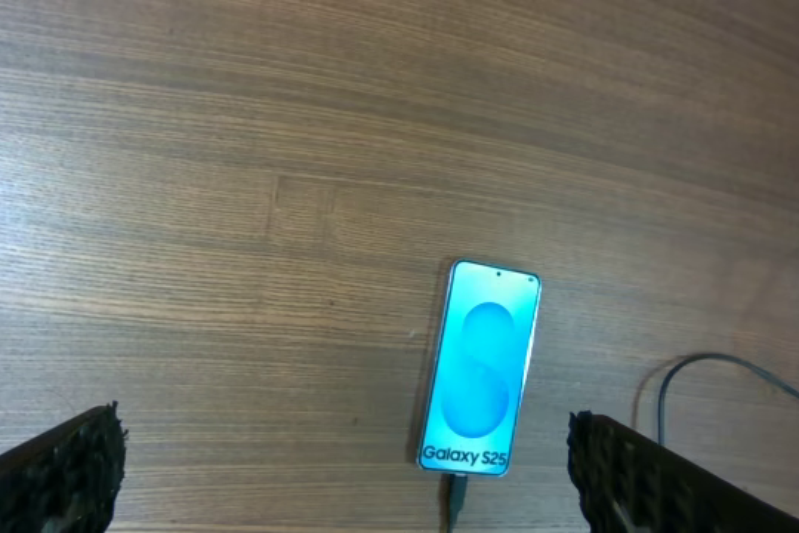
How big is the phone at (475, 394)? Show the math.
Actual size ≈ 14.4 cm
Opposite edges: (462, 472), (498, 266)
Size in the image = √((498 − 462)² + (472 − 266)²) = 209 px
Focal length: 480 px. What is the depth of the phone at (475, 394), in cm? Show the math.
Distance = focal length × actual size / size in the image = 480 × 14.4 / 209 = 33.1 cm
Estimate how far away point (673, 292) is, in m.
0.386
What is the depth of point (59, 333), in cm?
27.3
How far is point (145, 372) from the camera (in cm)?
28.5
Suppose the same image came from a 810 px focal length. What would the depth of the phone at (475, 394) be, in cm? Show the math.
Distance = focal length × actual size / size in the image = 810 × 14.4 / 209 = 55.8 cm
